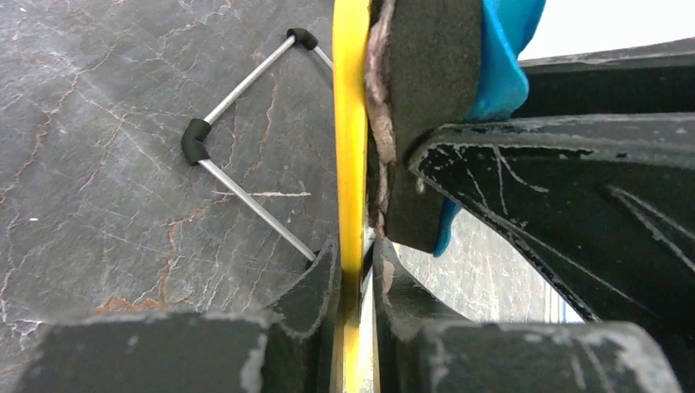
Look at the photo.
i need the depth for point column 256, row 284 20.7 centimetres
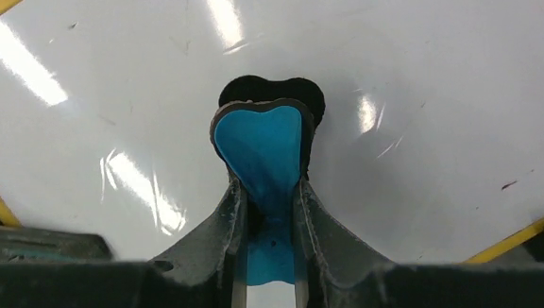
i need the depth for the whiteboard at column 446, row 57 16.7 centimetres
